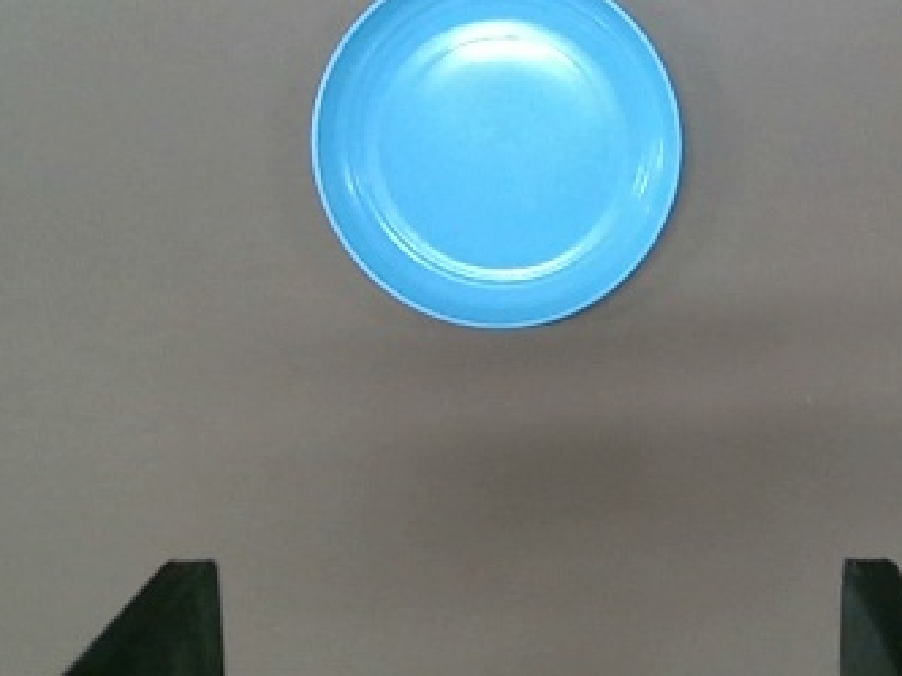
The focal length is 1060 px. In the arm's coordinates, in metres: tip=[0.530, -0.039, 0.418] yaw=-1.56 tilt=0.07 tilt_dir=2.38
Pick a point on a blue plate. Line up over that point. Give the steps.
Blue plate: at (498, 131)
Where the gripper would land: (618, 195)
Gap right in the picture ≈ -0.065 m
Gap up in the picture ≈ 0.036 m
Picture right, in the arm's axes = (cos(yaw), sin(yaw)) = (cos(-1.56), sin(-1.56)) = (0.011, -1.000)
Picture up, in the arm's axes = (-sin(yaw), cos(yaw)) = (1.000, 0.011)
Move = gap right · picture right + gap up · picture up = -0.065 · (0.011, -1.000) + 0.036 · (1.000, 0.011) = (0.035, 0.065) m
Target = tip + move = (0.530, -0.039) + (0.035, 0.065) = (0.565, 0.026) m
Length of the move = √(0.035² + 0.065²) = 0.074 m
Lined up already (within 0.02 m)? 0.074 ≥ 0.02, so no
